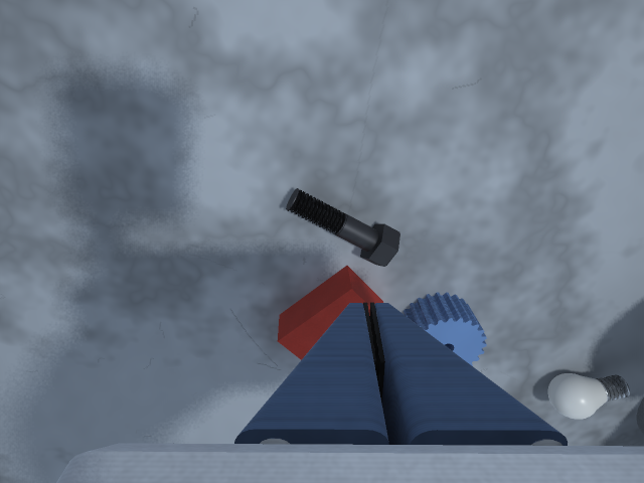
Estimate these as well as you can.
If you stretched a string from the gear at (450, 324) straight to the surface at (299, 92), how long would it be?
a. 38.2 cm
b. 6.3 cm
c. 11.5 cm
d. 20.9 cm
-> c
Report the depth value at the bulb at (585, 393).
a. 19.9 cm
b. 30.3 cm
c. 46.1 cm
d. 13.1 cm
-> a
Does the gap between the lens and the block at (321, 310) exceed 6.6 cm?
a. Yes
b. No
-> a
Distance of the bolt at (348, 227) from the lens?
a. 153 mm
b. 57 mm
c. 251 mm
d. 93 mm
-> a
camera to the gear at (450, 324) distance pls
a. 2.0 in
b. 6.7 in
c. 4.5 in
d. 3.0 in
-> b
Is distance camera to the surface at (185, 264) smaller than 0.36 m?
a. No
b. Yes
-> b
